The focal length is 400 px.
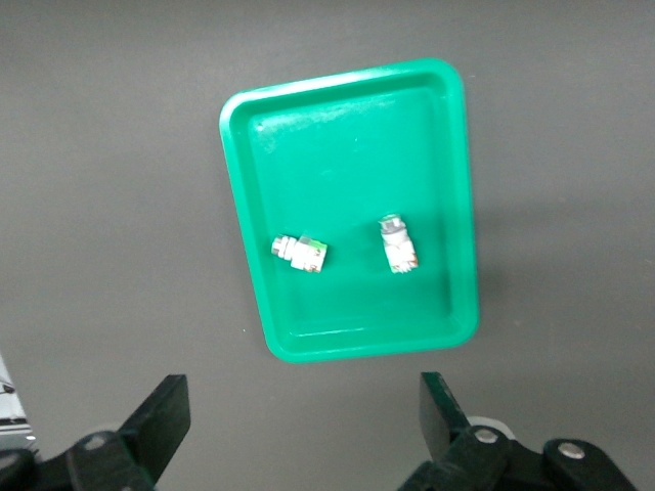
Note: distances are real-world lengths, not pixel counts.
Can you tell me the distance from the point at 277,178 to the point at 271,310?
16.4 centimetres

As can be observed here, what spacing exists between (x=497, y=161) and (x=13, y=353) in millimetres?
714

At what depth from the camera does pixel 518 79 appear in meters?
0.431

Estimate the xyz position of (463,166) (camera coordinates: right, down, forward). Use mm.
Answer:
(145, -92, 433)

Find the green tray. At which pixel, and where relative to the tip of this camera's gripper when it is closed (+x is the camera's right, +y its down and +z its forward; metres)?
(246,123), offset (-0.088, -0.210, 0.296)

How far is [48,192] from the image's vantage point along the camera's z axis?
1.660ft

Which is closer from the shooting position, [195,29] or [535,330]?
[195,29]

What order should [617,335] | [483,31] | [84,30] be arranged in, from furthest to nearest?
1. [617,335]
2. [84,30]
3. [483,31]

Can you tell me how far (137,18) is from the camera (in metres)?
0.443

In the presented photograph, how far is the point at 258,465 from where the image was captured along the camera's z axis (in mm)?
597

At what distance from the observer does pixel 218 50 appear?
446 mm

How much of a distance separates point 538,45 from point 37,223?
644mm

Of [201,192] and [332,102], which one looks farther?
[201,192]

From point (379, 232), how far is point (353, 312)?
0.364 feet

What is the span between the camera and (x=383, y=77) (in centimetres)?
41.8

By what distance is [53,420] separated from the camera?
0.604 metres

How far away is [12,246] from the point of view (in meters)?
0.530

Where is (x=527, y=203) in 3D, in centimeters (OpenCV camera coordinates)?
(23.2, -5.5, 46.5)
